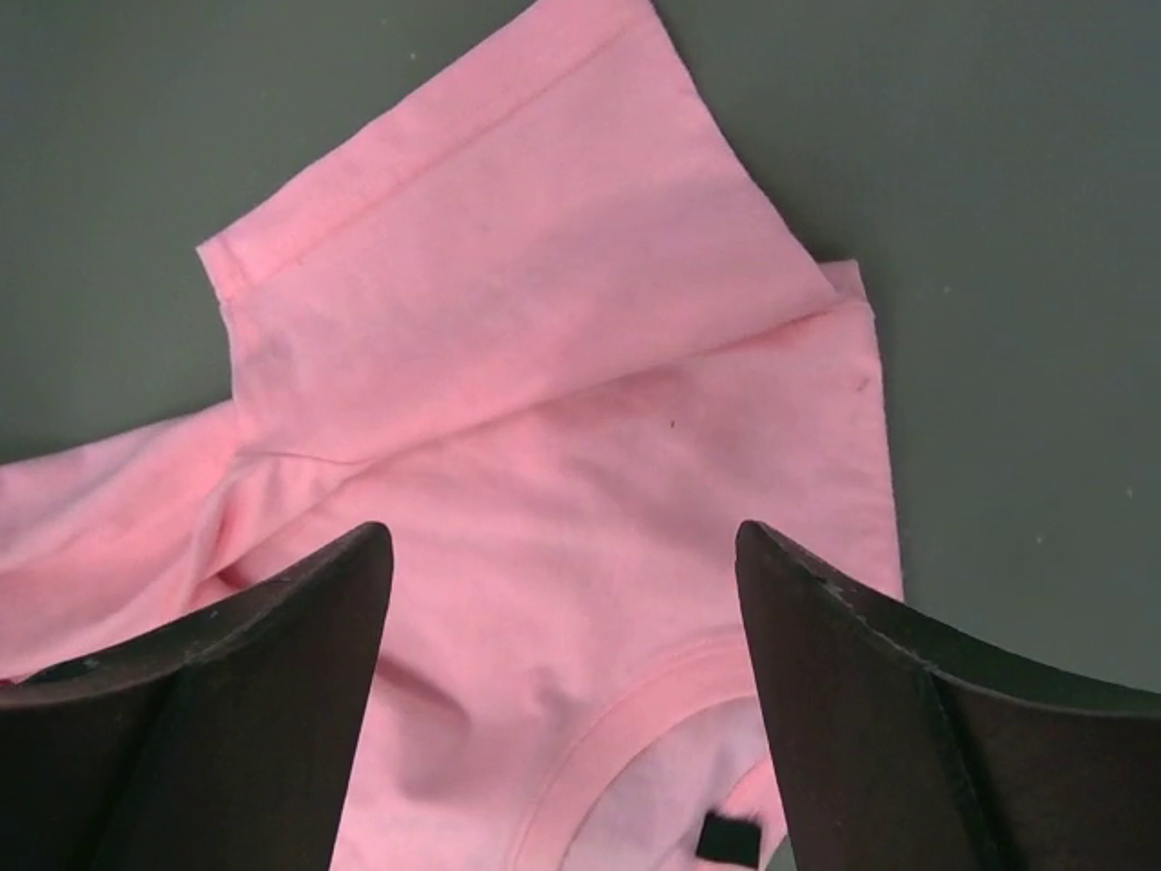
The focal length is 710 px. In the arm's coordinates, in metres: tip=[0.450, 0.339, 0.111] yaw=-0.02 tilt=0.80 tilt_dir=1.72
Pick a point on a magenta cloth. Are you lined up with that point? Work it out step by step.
Magenta cloth: pixel (534, 340)
Going straight down, the gripper lands at: (607, 481)
Gap right in the picture ≈ -0.024 m
Gap up in the picture ≈ 0.046 m
Picture right, in the arm's axes = (cos(yaw), sin(yaw)) = (cos(-0.02), sin(-0.02)) = (1.000, -0.020)
Picture up, in the arm's axes = (-sin(yaw), cos(yaw)) = (0.020, 1.000)
Move = gap right × picture right + gap up × picture up = -0.024 × (1.000, -0.020) + 0.046 × (0.020, 1.000) = (-0.023, 0.046) m
New position = tip + move = (0.450, 0.339) + (-0.023, 0.046) = (0.427, 0.385) m
Length of the move = √((-0.023)² + 0.046²) = 0.051 m
Lined up (within 0.02 m)? 0.051 ≥ 0.02, so no
